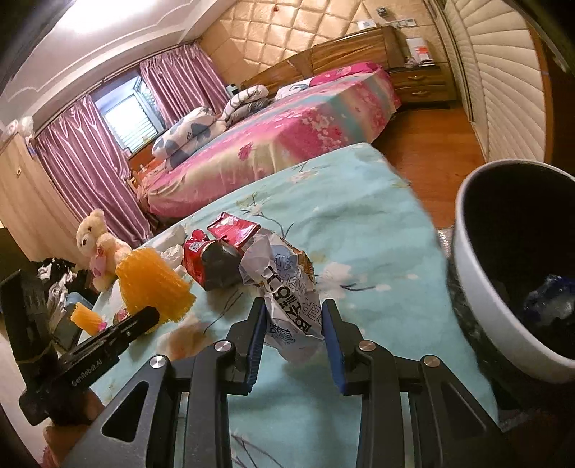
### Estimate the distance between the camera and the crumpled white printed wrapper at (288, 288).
approx. 11.4 centimeters

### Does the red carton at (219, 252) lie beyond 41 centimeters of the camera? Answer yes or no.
no

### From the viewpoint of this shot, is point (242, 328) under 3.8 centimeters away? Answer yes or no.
no

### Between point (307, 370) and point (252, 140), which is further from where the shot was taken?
point (252, 140)

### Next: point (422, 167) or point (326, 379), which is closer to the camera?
point (326, 379)

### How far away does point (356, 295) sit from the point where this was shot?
approx. 15.4 centimeters

